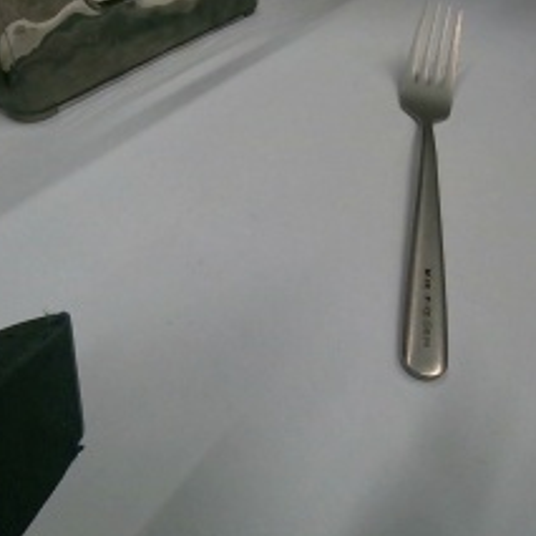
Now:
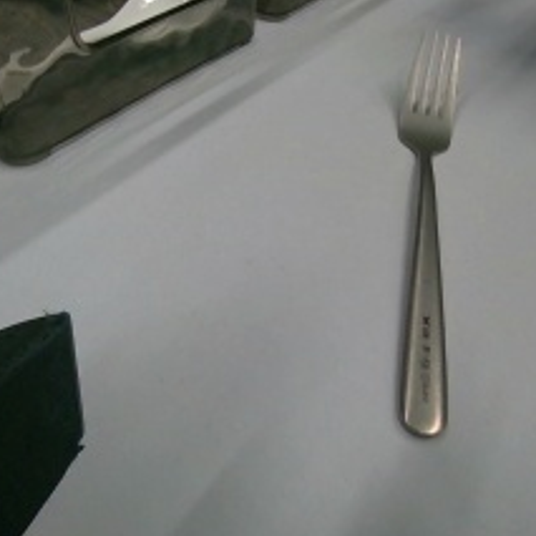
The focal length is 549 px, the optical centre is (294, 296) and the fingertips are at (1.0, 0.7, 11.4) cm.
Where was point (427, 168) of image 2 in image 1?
[429, 136]
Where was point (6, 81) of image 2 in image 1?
[16, 36]
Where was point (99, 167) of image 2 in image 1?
[106, 126]
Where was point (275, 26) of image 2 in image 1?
out of view
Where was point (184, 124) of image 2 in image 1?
[189, 89]
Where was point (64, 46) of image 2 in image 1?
[74, 4]
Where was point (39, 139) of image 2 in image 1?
[46, 97]
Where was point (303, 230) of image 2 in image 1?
[306, 190]
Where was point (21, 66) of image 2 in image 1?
[32, 22]
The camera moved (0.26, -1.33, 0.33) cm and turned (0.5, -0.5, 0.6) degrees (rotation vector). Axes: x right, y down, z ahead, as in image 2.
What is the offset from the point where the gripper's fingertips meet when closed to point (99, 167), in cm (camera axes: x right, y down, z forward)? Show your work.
In image 1: (106, 126)
Lens distortion: small
Corrected for the turn = (106, 126) rotated by (-0.5, 0.5, -0.6) degrees = (110, 134)
Shift in y = 134 - 167 = -33 px
Pixels from centre = 134 - 296 = -162 px
Depth = (focal length * move down - pixels from centre * move ahead) / shift = (549 * (-1.33) - (-162) * 0.33) / (-33) = (-730.17 - (-53.46)) / (-33) = -676.71 / (-33) = 20.5 cm
Right of the camera = (x - centre x) * depth / focal length = (99 - 294) * 20.5 / 549 = -7.3 cm
Down from the camera = (y - centre y) * depth / focal length = (167 - 296) * 20.5 / 549 = -4.8 cm
From the fingertips = (right, down, depth) - fingertips = (-7.3, -4.8, 20.5) - (1.0, 0.7, 11.4) = (-8.3, -5.5, 9.1) cm
Would the fingertips close on that exact spot? no
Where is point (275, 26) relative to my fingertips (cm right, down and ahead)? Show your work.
In image 1: out of view, so can't triangulate
Depth ≈ 29.4 cm
Right of the camera = (x - centre x) * depth / focal length = (275 - 294) * 29.4 / 549 = -1.0 cm
Down from the camera = (y - centre y) * depth / focal length = (26 - 296) * 29.4 / 549 = -14.5 cm
From the fingertips = (right, down, depth) - fingertips = (-1.0, -14.5, 29.4) - (1.0, 0.7, 11.4) = (-2.0, -15.2, 18.0) cm
Would the fingertips close on that exact spot? no
